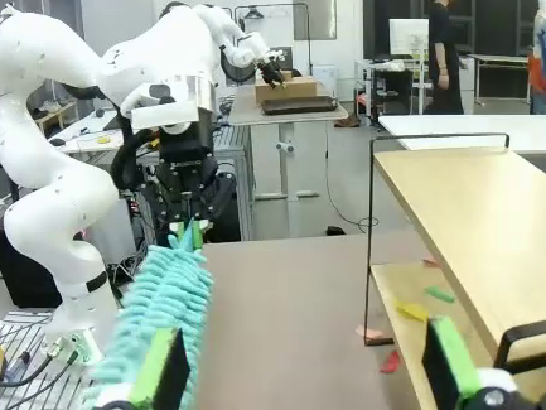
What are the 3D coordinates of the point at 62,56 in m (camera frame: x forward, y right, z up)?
(0.699, -0.365, 0.256)

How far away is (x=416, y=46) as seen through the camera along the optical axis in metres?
5.16

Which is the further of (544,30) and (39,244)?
(544,30)

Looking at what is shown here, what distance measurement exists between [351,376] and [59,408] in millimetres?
590

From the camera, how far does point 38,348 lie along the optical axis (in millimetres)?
950

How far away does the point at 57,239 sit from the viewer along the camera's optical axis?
0.79m

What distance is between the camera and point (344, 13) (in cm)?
633.2

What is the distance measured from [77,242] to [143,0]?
211.29 inches

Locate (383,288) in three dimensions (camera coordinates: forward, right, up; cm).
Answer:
(61.6, 15.5, -11.7)

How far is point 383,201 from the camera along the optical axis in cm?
332.6

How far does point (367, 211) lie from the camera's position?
318.5 cm

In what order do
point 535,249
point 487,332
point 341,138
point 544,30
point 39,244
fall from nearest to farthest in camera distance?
point 487,332, point 535,249, point 39,244, point 544,30, point 341,138

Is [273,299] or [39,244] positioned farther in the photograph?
[273,299]

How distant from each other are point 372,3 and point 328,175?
149.17 inches

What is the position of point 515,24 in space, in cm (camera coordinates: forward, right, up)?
(619.2, 388.1, 291.4)

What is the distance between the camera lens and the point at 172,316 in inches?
13.84

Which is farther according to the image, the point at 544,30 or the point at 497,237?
the point at 544,30

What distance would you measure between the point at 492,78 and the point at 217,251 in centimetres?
646.0

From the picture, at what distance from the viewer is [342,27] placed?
6.41m

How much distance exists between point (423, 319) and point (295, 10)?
6.32 m

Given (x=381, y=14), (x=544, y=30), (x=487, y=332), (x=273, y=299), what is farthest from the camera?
(x=381, y=14)

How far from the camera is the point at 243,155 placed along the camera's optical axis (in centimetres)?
232.3

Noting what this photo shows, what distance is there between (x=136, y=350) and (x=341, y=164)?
3952 millimetres
